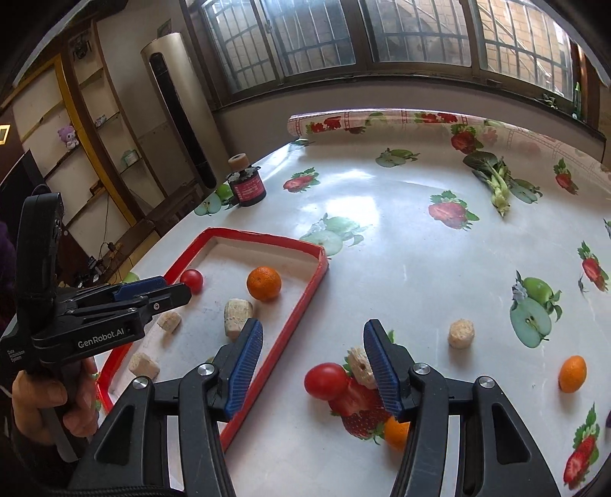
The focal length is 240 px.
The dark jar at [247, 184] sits 38 cm from the camera.
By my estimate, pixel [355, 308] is 22 cm from the camera.
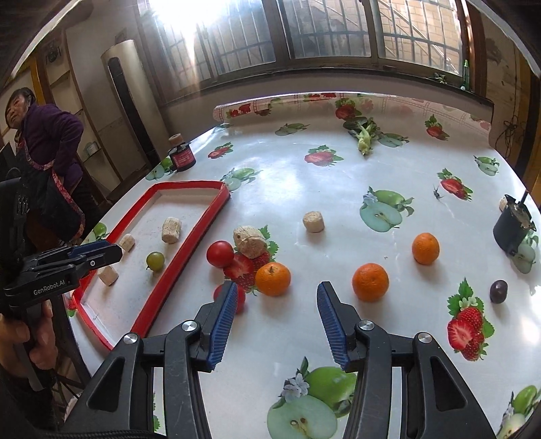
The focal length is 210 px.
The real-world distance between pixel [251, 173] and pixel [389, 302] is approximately 32 cm.
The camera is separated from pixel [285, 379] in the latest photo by 15 cm.
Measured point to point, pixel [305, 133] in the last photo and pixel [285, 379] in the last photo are 50 cm apart.
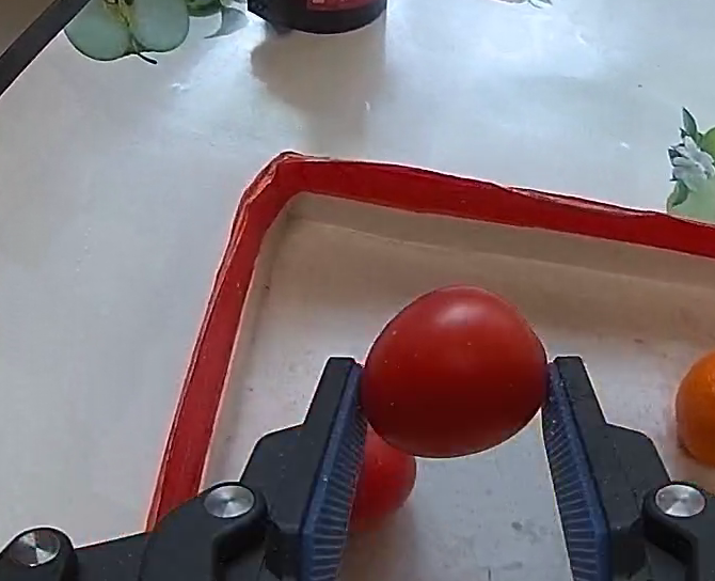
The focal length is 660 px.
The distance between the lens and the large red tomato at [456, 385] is 11 cm.
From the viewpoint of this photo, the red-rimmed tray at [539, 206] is 19 cm away.
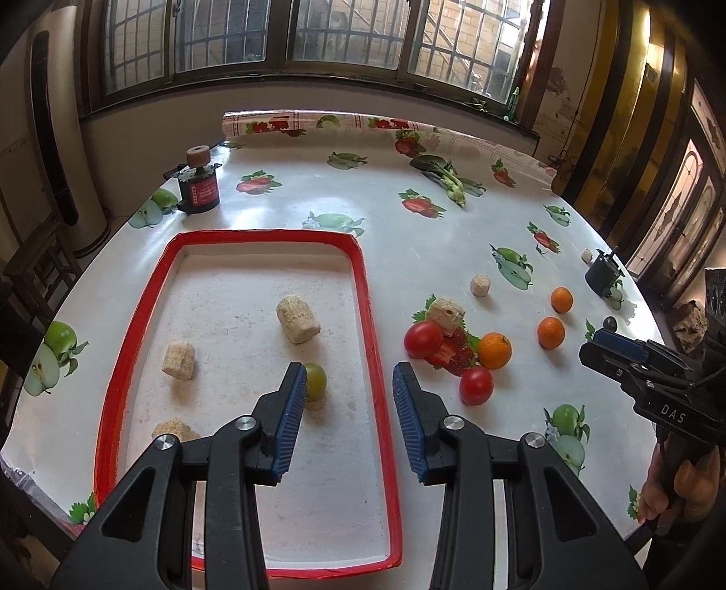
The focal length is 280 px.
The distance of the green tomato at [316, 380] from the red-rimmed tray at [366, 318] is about 7 cm.
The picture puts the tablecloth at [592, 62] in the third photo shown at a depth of 27 cm.
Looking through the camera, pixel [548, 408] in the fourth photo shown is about 21 cm away.
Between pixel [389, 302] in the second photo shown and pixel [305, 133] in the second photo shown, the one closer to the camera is pixel [389, 302] in the second photo shown.
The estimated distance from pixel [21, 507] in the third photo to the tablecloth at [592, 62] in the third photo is 28 cm.
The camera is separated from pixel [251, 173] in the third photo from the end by 39 cm.
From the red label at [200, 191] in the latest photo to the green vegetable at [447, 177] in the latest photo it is 44 cm.
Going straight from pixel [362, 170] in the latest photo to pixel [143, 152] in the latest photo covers 158 cm.
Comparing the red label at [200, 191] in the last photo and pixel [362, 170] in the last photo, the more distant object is pixel [362, 170] in the last photo.
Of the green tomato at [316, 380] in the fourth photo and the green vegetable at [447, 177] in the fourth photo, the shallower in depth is the green tomato.
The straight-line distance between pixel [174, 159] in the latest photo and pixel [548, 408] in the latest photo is 185 cm.
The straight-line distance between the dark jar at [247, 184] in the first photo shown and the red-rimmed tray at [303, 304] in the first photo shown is 26 cm.
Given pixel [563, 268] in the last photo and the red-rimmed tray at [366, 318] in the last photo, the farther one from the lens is pixel [563, 268] in the last photo.
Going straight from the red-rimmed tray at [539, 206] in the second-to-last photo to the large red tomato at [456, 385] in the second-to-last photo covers 10 cm.
